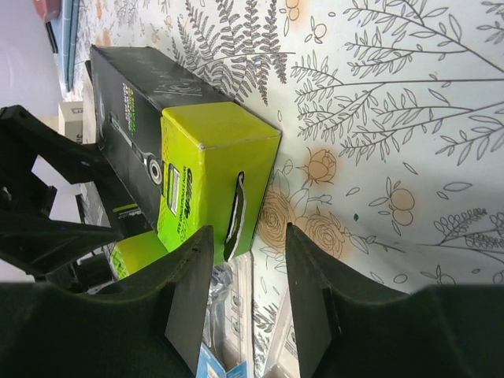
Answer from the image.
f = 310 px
Q1. How far do the fingertips need to slide left or right to match up with the floral cloth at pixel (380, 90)?
A1. 54 mm right to line up with the floral cloth.

Q2. Which way, and how far, should the hand shift sideways to be centered on the box at pixel (190, 153)?
A2. I'd say 30 mm left.

Q3. Teleop check — nudging the hand 20 mm forward, would it still be short of the floral cloth? True or false?
A3. true

Q4. Approach-axis distance from fingertips to the box at pixel (190, 153), please.
A4. Close to 35 mm.

